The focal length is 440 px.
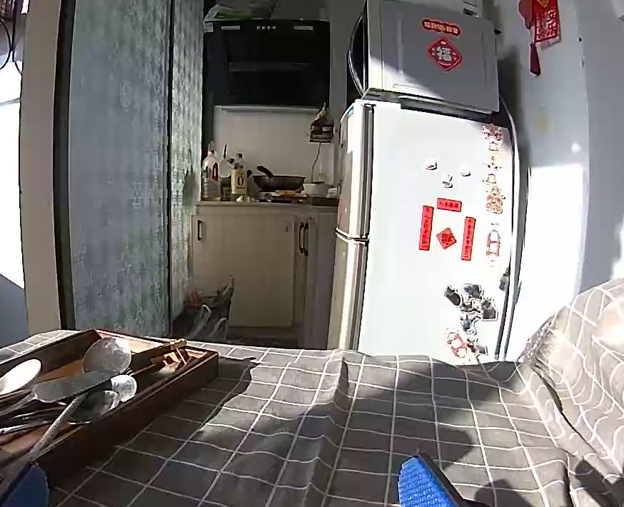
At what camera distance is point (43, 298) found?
784 mm

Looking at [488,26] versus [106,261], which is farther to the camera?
[106,261]

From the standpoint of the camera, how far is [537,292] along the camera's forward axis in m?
0.918

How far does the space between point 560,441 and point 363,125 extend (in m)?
0.754

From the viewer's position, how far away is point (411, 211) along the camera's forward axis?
0.959 meters

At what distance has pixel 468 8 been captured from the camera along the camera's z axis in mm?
963

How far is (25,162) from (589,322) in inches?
37.00

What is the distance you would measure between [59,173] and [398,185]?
30.66 inches

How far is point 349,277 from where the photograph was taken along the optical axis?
0.980m

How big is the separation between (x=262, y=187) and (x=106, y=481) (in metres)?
2.306

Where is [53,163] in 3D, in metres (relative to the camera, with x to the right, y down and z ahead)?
(-0.576, -0.232, 0.869)

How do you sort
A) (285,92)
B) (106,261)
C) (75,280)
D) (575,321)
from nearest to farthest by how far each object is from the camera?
(575,321) → (75,280) → (106,261) → (285,92)

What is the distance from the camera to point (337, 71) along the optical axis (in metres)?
2.342

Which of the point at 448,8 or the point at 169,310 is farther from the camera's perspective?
the point at 169,310

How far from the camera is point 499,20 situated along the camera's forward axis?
1.039 metres

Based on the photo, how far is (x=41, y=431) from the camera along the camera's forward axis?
26.9 centimetres

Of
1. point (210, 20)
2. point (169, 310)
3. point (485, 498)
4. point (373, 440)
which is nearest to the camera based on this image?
point (485, 498)

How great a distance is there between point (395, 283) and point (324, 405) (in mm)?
623

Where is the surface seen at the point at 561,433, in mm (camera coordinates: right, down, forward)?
(249, 153, 346)

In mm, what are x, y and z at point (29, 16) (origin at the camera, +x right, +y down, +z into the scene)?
(-518, -512, 654)

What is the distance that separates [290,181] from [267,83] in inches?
26.57

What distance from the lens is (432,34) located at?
904mm

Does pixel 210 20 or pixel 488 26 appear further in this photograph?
pixel 210 20
